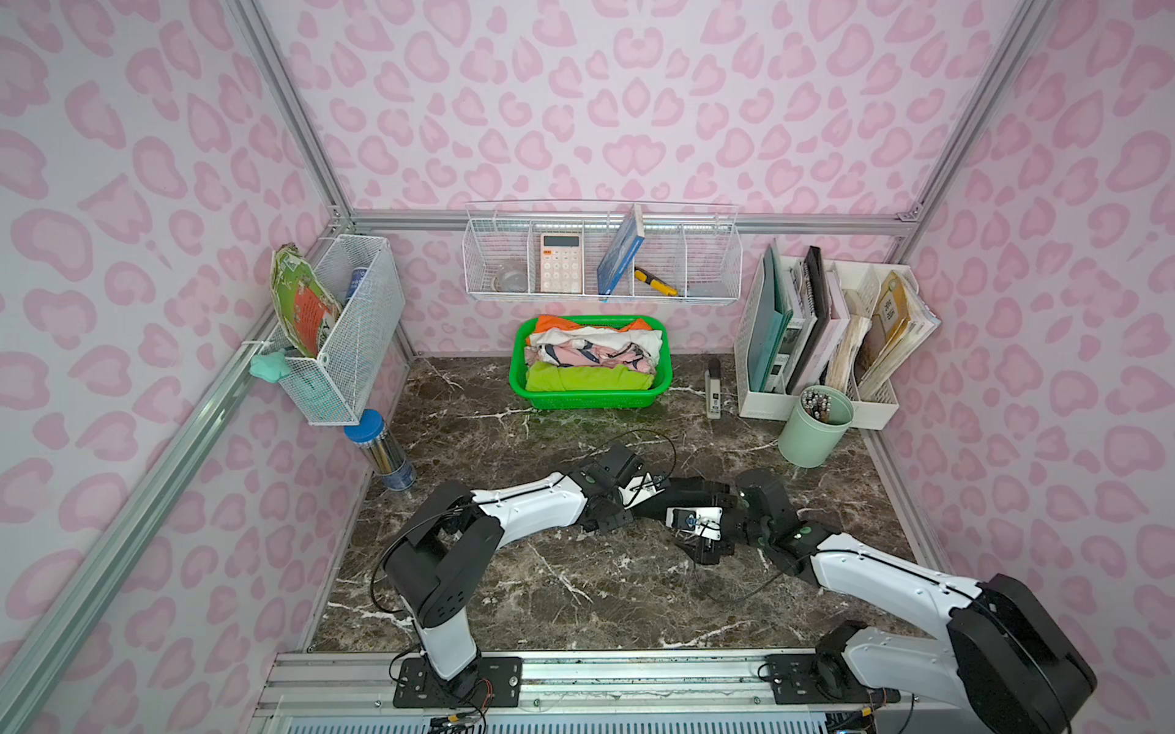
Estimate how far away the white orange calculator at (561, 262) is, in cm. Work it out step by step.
Opposite edges: (561, 232), (561, 293)
True size ≈ 12.9 cm
Size in the image = 293 − 232 = 61 px
Focal length ≈ 460 px
Distance = focal length × true size ÷ size in the image = 460 × 12.9 ÷ 61 = 97.3 cm
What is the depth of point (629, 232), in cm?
88.8
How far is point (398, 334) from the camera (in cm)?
120.8
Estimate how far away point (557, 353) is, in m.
1.060
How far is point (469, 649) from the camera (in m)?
0.633
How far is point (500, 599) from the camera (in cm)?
83.7
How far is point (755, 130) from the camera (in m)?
0.859
